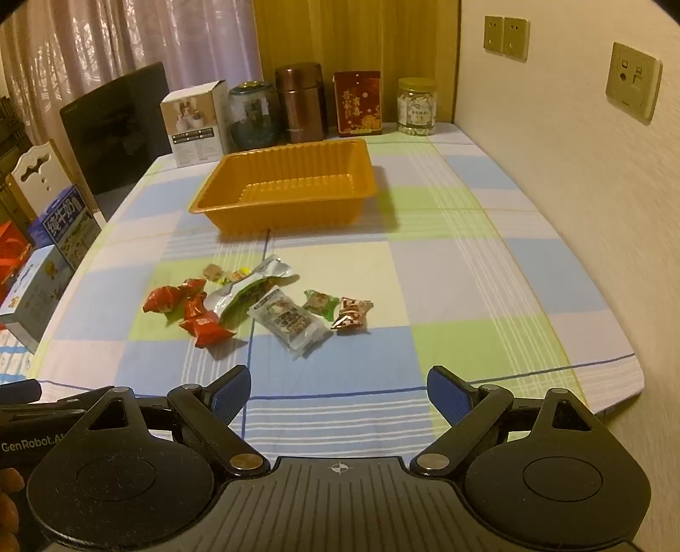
Query: What's the camera's distance to point <463, 333> in metres? Roughly is fine. Use a full sentence.
Result: Relative to the camera, point <463, 333> sits at a depth of 0.32 meters.
Query: I'd like the distance from the camera to point <255, 376>. Report lengths in metres. Roughly is fine. Use a full sentence.
Result: Relative to the camera, point <255, 376> sits at a depth of 0.31 meters.
Query: Next: point <573, 102> or point <391, 30>, which is closer to the camera? Use a full sentence.
Result: Between point <573, 102> and point <391, 30>, the lens is nearest to point <573, 102>.
Query: How far into the scene is point <449, 239>, counting from the camera in metres? Roughly is fine. Use a full sentence.
Result: The depth of point <449, 239> is 0.43 meters.
Query: the depth at point <362, 398> in metres? Roughly is fine. Use a full sentence.
Result: The camera sees point <362, 398> at a depth of 0.29 meters.
Query: From the viewpoint of this shot, is point <162, 279> under 1 meter away?
Result: Yes
